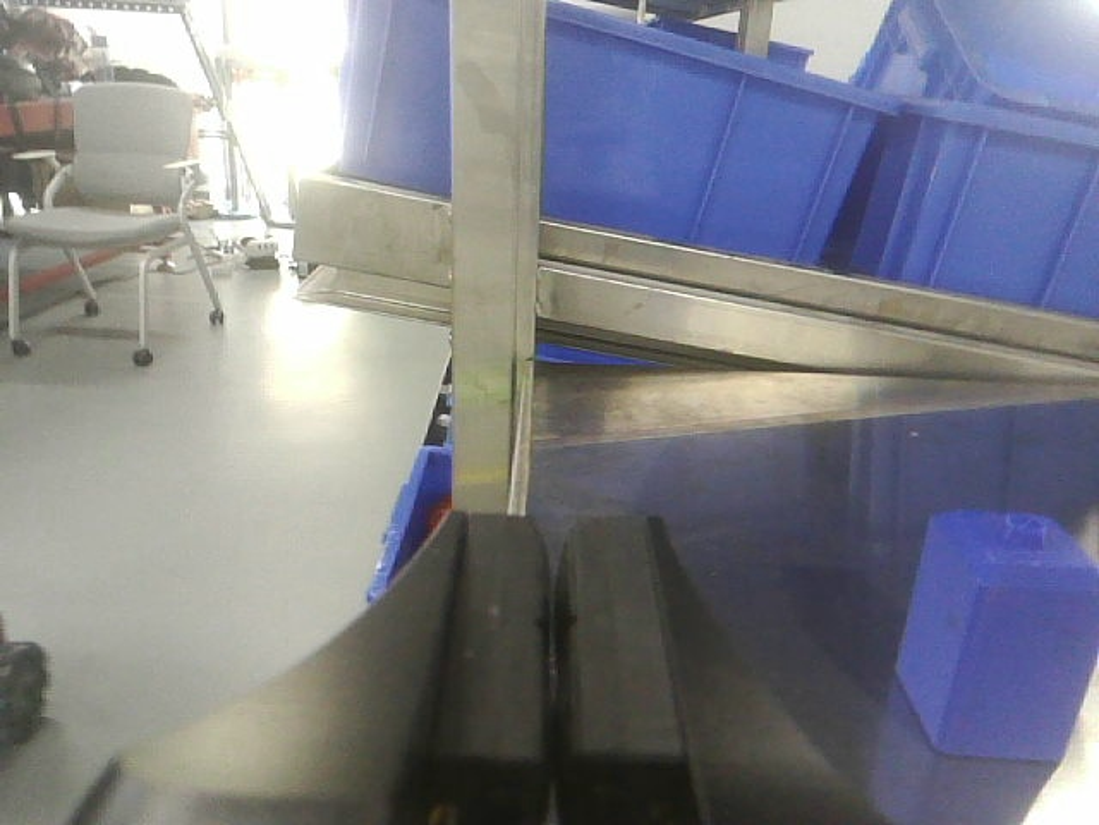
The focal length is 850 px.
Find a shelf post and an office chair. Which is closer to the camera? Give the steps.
Shelf post: at (498, 241), depth: about 59.2 cm
Office chair: at (121, 172), depth: about 260.6 cm
Compare the depths: 59.2 < 260.6
Closer: shelf post
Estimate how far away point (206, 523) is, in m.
1.497
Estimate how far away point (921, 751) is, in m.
0.281
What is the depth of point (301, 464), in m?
1.729
